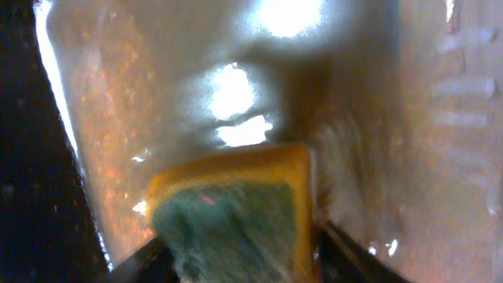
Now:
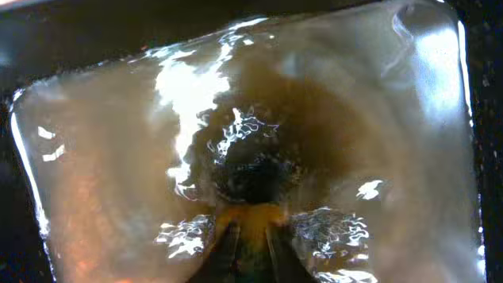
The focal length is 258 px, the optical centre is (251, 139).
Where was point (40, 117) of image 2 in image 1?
[74, 21]
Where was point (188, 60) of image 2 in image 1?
out of view
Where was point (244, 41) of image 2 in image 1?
out of view
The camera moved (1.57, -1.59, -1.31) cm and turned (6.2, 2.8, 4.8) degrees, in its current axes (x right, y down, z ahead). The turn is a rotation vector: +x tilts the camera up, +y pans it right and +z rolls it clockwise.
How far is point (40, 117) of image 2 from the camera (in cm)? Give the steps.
Match in image 1: (74, 21)
Lens distortion: small
Corrected for the turn = (74, 21) rotated by (-6.2, -2.8, -4.8) degrees = (54, 65)
Disparity in y = 65 - 117 = -52 px
Pixels from centre = 65 - 139 = -74 px
Depth = (focal length × move down - pixels from centre × move ahead) / disparity = (258 × (-1.59) - (-74) × (-1.31)) / (-52) = (-410.22 - 96.94) / (-52) = -507.16 / (-52) = 9.8 cm
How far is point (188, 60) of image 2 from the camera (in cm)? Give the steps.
Match in image 1: out of view, so can't triangulate
Depth by eye ≈ 8.7 cm
